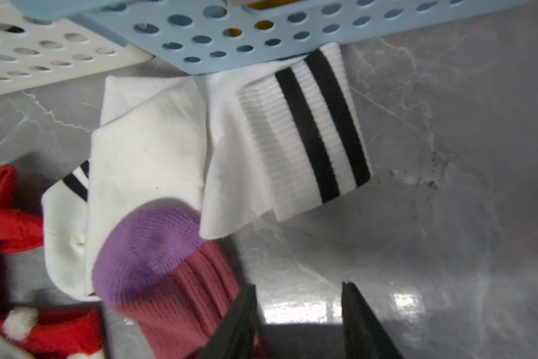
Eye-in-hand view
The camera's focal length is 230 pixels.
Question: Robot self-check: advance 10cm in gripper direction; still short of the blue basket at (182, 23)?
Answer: no

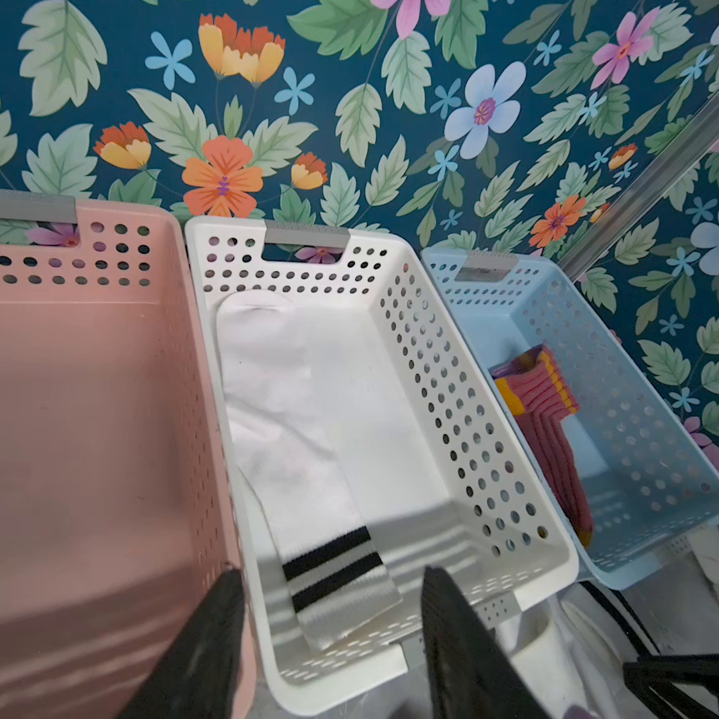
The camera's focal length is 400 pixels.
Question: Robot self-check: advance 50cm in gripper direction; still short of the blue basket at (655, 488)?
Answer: no

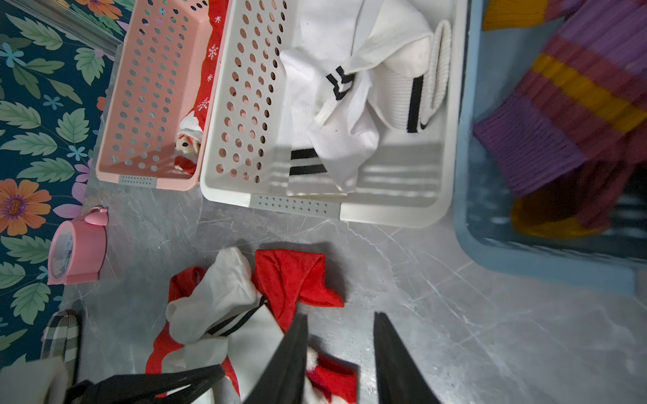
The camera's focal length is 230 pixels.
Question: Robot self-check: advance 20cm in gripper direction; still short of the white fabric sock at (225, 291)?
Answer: no

